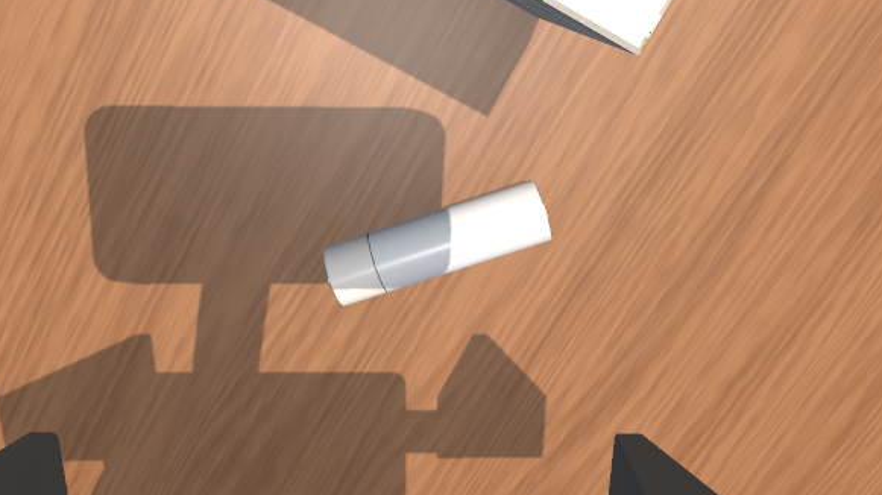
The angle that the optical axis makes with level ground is 70 degrees.
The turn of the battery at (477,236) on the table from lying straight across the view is 18 degrees.
